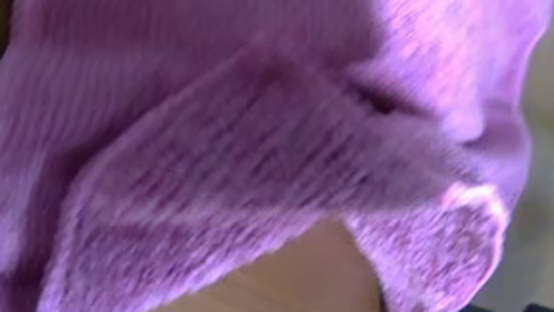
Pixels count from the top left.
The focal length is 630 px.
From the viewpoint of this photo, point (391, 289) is 27 cm away.
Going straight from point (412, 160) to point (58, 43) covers 7 cm.
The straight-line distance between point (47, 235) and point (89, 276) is 1 cm.
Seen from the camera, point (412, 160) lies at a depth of 11 cm.
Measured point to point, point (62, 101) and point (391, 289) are 20 cm apart.
